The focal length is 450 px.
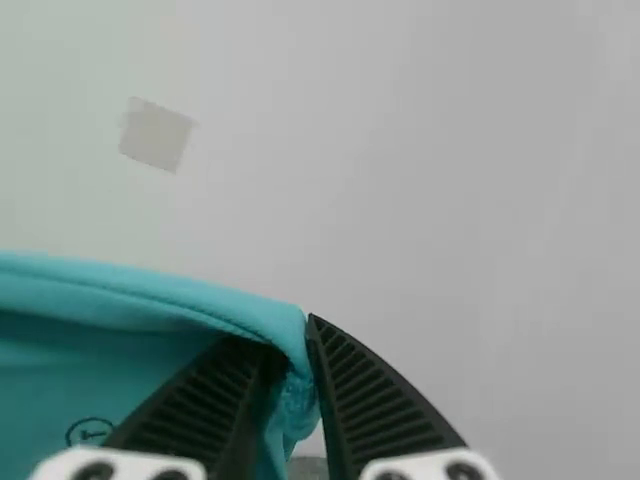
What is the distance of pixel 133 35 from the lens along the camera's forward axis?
447mm

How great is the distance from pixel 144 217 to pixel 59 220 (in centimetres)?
8.1

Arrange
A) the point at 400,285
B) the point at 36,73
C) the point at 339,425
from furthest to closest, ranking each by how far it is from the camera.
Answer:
the point at 400,285 > the point at 36,73 > the point at 339,425

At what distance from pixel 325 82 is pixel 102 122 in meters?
0.238

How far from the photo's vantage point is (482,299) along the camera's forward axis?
60.8 centimetres

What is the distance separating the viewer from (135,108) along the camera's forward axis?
0.464 meters

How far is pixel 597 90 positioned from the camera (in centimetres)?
58.9

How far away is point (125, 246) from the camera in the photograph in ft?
1.595

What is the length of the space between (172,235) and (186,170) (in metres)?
0.073

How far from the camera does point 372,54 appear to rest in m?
0.514

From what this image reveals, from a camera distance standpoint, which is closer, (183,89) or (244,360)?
(244,360)

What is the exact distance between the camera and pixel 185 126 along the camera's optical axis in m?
0.483

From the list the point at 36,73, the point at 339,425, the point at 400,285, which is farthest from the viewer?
the point at 400,285

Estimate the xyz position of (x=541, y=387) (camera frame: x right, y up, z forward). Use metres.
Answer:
(0.301, -0.209, 0.644)

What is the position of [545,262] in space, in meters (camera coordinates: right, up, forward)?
(0.295, -0.030, 0.617)

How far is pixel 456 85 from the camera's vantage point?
21.39 inches

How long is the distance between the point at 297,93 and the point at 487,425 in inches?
20.46

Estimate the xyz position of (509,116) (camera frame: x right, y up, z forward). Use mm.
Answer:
(226, 156, 568)

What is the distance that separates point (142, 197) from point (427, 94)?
345 mm

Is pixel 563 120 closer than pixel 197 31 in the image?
No

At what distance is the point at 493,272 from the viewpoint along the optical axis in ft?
1.980

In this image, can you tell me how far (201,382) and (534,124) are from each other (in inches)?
23.19

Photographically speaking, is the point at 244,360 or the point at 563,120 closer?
the point at 244,360
